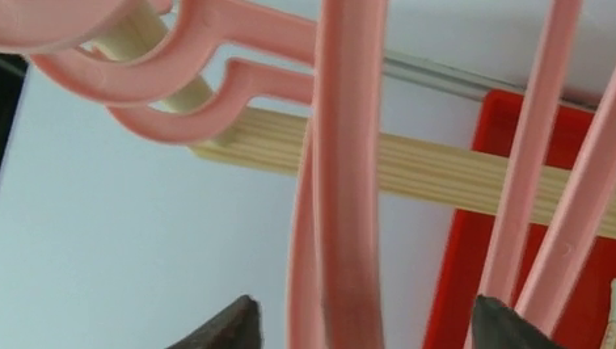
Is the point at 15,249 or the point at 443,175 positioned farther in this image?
the point at 15,249

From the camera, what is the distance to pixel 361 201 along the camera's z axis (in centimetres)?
11.8

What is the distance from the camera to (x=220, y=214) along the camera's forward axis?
846 mm

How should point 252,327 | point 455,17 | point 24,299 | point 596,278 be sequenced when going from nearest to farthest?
point 252,327 → point 455,17 → point 596,278 → point 24,299

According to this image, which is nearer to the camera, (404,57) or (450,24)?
(450,24)

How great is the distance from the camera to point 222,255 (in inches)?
33.05

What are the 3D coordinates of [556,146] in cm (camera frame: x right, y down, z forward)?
(36.5, -4.3, 79.8)

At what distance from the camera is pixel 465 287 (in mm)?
765

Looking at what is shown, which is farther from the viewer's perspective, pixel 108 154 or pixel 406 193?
pixel 108 154

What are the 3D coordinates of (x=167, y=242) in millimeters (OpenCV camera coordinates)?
(-199, 99, 847)

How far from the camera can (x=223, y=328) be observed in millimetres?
116

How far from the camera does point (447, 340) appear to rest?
756 millimetres

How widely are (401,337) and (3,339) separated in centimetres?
56.9

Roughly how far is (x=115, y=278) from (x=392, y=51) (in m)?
0.52

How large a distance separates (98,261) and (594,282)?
0.72m

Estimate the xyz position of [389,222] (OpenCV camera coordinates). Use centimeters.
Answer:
(12.3, 7.1, 82.9)

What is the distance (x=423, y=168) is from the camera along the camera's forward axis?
45.0 cm

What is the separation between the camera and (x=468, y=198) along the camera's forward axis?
17.57 inches

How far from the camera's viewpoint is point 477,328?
0.418ft

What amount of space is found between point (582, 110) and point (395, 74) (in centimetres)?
27.3

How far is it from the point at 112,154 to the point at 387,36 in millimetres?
428

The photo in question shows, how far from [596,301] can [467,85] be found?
37.2 cm

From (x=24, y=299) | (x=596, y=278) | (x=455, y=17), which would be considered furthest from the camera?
(x=24, y=299)
